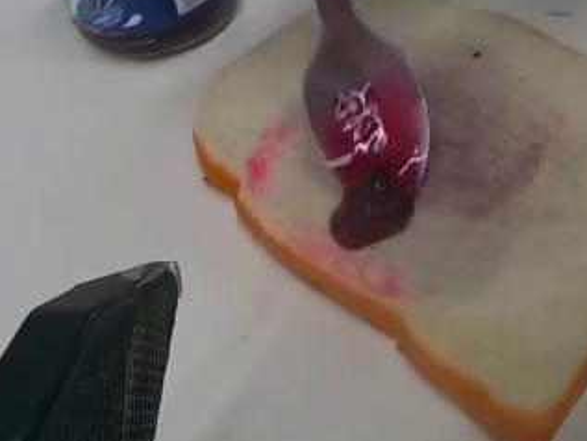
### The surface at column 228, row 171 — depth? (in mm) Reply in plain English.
The surface at column 228, row 171 has a depth from the camera of 202 mm.

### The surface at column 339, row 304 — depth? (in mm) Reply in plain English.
The surface at column 339, row 304 has a depth from the camera of 182 mm.

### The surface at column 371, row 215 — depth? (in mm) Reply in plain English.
The surface at column 371, row 215 has a depth from the camera of 179 mm.

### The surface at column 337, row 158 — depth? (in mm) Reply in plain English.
The surface at column 337, row 158 has a depth from the camera of 170 mm.

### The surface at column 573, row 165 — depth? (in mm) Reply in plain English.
The surface at column 573, row 165 has a depth from the camera of 180 mm.

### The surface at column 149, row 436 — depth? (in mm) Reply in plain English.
The surface at column 149, row 436 has a depth from the camera of 94 mm.

